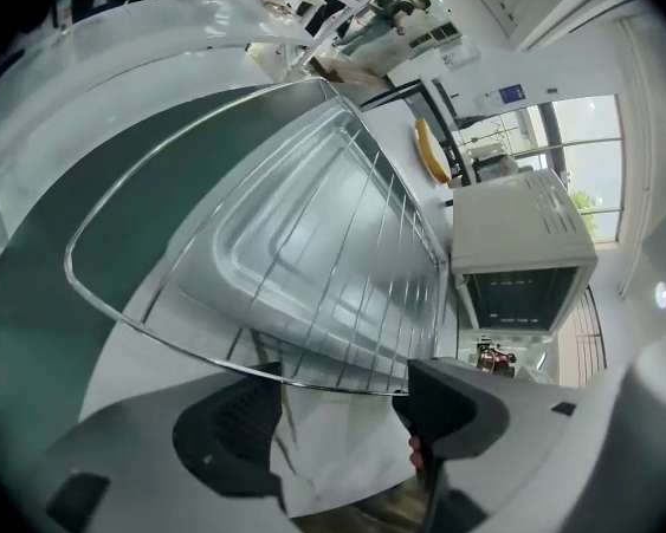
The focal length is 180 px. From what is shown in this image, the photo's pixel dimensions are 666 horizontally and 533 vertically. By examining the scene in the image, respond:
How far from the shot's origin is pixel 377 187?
0.651 ft

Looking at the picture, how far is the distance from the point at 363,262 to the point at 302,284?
0.226ft

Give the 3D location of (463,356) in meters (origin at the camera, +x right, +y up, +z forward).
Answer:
(0.352, -0.245, 0.380)

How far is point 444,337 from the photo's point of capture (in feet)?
0.96

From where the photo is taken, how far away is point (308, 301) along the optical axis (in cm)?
12.9

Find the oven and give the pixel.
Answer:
(521, 254)

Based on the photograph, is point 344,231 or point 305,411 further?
point 344,231

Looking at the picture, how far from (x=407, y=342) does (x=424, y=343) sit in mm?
55

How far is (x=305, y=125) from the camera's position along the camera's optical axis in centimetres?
12.0

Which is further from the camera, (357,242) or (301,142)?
(357,242)

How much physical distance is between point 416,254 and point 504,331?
45.6cm

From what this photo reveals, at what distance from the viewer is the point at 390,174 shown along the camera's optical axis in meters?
0.20

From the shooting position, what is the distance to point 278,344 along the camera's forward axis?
0.11 m

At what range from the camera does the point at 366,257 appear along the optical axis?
0.17 m

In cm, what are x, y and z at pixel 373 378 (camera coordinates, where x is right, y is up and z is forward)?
(4.0, -11.6, 16.1)

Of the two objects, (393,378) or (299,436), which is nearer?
(299,436)

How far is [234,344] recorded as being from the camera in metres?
0.09

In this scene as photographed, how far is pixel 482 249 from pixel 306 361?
1.083 ft
